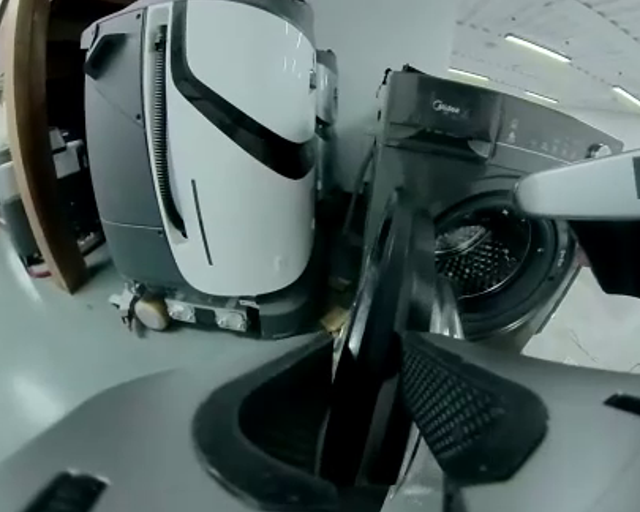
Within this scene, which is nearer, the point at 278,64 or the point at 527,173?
the point at 527,173

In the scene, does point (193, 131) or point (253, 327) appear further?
point (253, 327)

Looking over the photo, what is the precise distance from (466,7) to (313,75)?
3540mm

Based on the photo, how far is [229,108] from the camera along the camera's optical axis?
47.0cm

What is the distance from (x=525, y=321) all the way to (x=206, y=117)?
99.5cm

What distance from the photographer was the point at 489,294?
1.917 ft

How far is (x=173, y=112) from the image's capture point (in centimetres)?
46.2

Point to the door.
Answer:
(387,266)

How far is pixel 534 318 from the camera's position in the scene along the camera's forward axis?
0.539 meters

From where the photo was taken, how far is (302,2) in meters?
0.461

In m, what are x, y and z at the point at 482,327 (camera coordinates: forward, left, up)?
(0.572, -0.442, -0.219)

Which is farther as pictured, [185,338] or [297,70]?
[185,338]

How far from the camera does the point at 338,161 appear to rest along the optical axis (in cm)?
175.1

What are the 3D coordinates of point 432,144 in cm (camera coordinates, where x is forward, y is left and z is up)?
(36.4, -19.8, 19.8)

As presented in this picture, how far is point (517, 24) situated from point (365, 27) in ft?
9.610

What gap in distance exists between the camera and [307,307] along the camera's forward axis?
2.767ft

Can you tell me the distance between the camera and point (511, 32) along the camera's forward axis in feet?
6.178

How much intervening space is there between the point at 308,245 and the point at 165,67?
684mm
